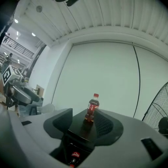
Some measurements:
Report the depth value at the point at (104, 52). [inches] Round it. It's about 37 in away.
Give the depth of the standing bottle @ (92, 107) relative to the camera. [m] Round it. Its depth is about 0.24 m.
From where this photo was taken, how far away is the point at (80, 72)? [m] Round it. Approximately 1.00 m.
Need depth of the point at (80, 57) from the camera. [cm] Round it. About 112 cm from the camera.
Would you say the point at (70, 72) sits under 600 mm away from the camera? no
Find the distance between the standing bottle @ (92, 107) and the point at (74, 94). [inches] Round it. Roughly 29 in in a straight line.
